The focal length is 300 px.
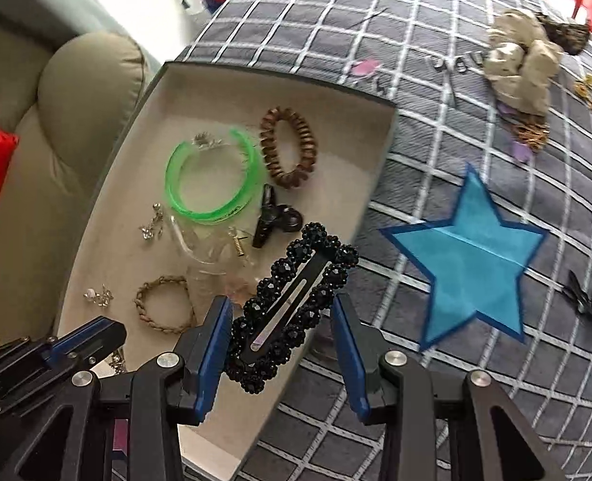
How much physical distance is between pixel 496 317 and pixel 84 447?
0.229 metres

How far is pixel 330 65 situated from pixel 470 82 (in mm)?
126

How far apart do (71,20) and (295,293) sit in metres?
0.907

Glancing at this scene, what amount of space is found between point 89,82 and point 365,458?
0.634m

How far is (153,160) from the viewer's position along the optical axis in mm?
240

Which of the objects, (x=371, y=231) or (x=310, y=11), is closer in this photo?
(x=371, y=231)

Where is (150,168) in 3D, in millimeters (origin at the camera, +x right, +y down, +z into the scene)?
(-131, -64, 240)

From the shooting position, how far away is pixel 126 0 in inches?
23.73

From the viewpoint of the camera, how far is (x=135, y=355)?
218mm

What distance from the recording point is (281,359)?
0.116m

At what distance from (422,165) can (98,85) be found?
50.4 cm

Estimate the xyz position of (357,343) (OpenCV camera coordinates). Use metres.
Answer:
(0.018, 0.031, 0.083)

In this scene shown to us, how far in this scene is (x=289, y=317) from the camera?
119mm

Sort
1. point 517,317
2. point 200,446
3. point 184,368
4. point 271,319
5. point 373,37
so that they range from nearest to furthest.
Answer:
1. point 184,368
2. point 271,319
3. point 517,317
4. point 200,446
5. point 373,37

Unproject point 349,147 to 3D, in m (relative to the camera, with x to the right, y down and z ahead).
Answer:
(0.039, -0.067, 0.206)

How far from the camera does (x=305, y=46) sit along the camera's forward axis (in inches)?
9.12

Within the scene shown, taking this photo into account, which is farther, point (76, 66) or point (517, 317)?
point (76, 66)

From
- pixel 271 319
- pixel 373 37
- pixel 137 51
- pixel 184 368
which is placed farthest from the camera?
pixel 137 51

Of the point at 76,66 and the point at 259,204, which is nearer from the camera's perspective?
the point at 259,204

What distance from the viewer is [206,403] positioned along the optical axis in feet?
0.220

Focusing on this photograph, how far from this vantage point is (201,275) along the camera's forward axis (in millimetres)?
211

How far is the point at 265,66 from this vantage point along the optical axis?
23.6cm

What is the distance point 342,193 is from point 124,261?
0.194m
